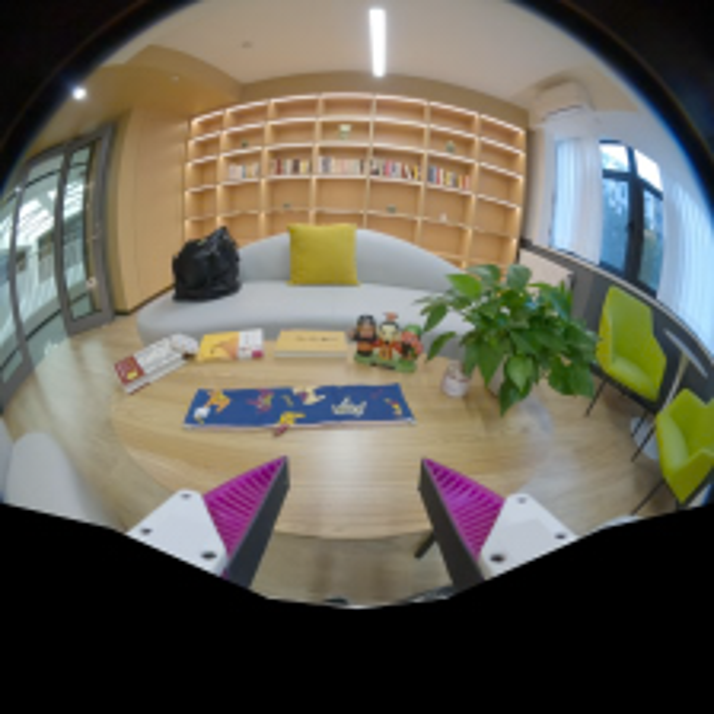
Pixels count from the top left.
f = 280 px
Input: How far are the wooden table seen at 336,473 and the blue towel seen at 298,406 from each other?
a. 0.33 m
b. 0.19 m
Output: b. 0.19 m
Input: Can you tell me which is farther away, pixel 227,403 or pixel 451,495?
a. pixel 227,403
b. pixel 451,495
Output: a. pixel 227,403
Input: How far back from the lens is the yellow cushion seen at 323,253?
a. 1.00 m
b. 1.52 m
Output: b. 1.52 m
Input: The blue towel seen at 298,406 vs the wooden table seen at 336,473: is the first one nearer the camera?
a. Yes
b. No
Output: b. No
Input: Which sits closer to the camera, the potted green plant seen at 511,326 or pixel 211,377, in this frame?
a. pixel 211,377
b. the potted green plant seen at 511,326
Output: b. the potted green plant seen at 511,326
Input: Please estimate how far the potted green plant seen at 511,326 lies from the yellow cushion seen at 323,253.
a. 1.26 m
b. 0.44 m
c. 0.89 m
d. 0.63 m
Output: a. 1.26 m
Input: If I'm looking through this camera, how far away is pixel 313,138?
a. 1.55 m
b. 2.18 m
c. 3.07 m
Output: b. 2.18 m
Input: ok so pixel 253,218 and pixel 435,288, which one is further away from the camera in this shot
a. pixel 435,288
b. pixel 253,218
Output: b. pixel 253,218
